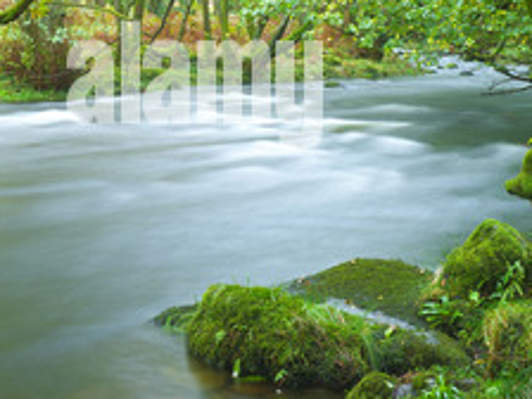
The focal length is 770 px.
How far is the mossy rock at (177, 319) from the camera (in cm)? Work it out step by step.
Endpoints: (152, 321), (194, 315)
Actual size ≈ 32.4 cm
Size in the image = √((194 − 152)² + (321 − 315)²) = 42 px
Depth = focal length × actual size ÷ size in the image = 770 × 32.4 ÷ 42 = 594.0 cm
